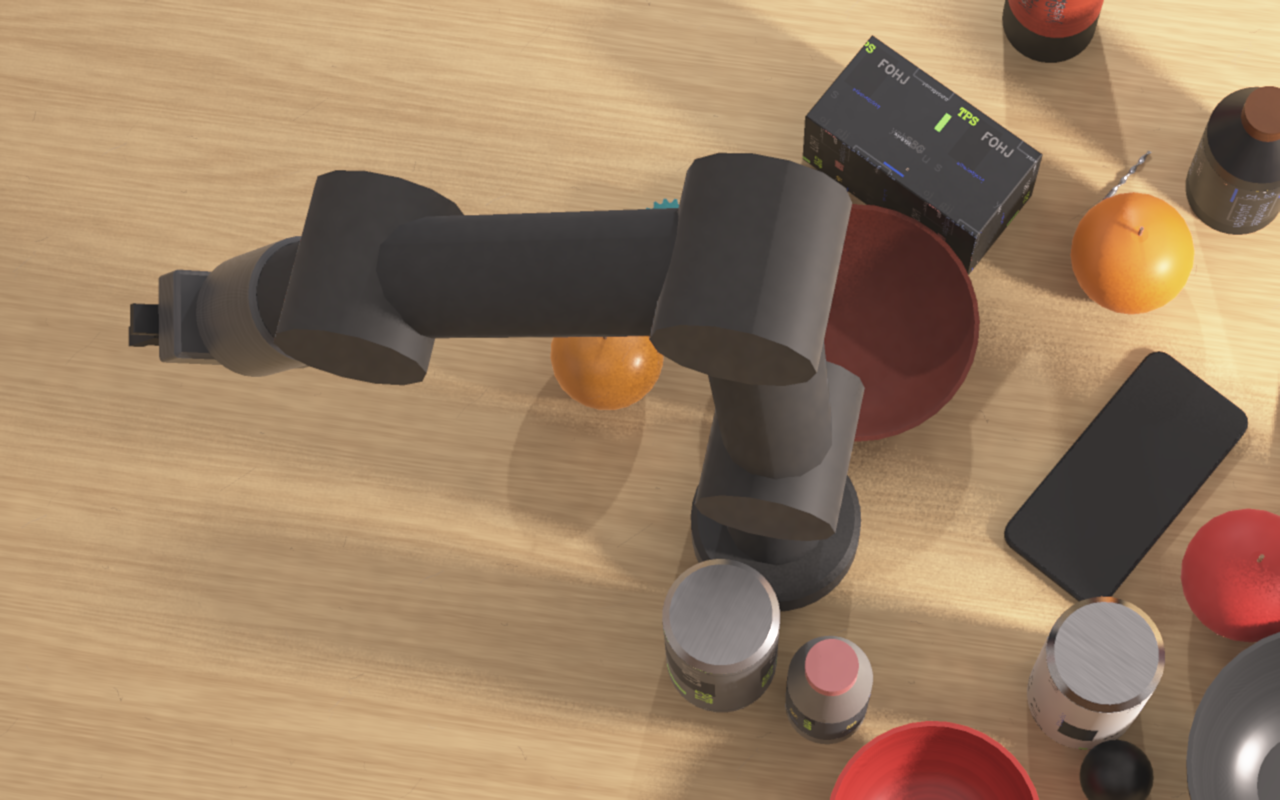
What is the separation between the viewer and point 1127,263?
5.900ft

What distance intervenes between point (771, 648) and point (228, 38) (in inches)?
21.89

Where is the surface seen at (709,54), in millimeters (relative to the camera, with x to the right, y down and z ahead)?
(44, -220, 1915)

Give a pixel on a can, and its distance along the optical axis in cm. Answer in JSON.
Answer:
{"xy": [721, 635], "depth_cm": 168.1}

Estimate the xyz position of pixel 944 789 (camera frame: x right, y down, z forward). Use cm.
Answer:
(17.9, 22.9, 177.0)

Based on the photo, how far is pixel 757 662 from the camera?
168.3 centimetres

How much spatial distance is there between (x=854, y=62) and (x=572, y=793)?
47.4cm

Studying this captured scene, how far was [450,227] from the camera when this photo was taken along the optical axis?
144.4 centimetres

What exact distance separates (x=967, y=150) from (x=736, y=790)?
0.408 metres

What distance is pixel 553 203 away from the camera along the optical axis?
188.9 centimetres

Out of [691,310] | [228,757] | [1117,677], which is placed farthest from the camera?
[228,757]

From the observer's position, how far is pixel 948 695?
179.1cm

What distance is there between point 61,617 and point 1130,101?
0.737m

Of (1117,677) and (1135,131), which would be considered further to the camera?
(1135,131)

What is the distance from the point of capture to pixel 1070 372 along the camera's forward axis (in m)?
1.847

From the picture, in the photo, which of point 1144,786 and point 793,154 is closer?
point 1144,786

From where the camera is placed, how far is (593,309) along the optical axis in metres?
1.395

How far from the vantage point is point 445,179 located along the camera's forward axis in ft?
6.220
